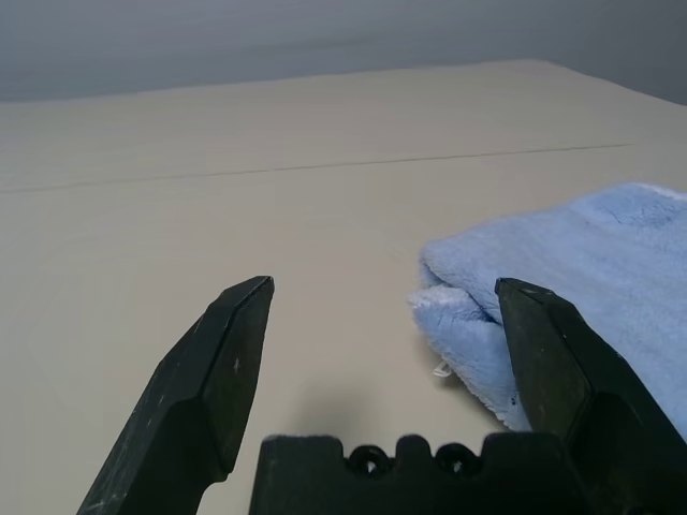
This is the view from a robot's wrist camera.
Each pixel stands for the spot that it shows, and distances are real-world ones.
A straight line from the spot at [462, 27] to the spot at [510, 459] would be 915 mm long.
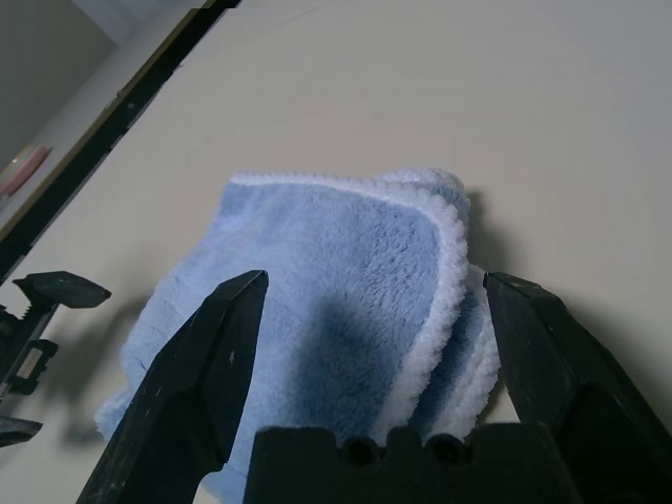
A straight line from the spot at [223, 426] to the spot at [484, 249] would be 124 mm long.
